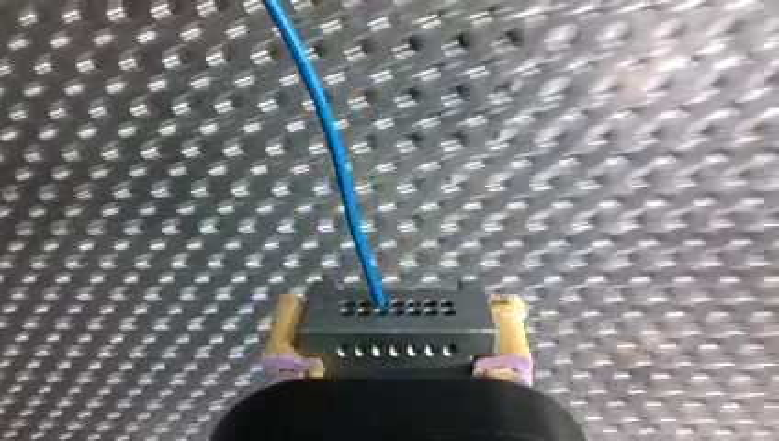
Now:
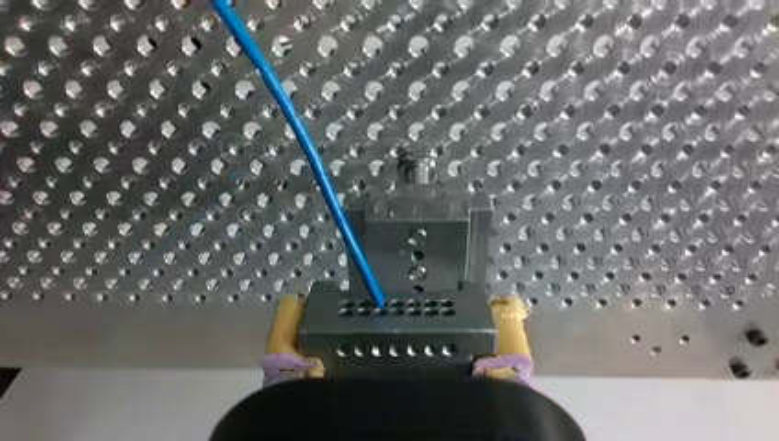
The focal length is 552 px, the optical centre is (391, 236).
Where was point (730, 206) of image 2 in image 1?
out of view
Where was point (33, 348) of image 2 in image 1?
out of view
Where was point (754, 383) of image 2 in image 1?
out of view
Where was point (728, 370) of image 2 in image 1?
out of view
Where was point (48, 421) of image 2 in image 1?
out of view
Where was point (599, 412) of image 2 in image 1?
out of view
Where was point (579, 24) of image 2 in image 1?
out of view
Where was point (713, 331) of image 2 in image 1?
out of view
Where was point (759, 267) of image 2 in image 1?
out of view
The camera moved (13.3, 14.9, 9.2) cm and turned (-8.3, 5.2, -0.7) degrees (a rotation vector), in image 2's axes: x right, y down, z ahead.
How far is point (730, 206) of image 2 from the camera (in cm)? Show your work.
In image 1: out of view, so can't triangulate
Depth ≈ 29.4 cm
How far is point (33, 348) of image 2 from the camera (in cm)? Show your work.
In image 1: out of view, so can't triangulate
Depth ≈ 35.4 cm
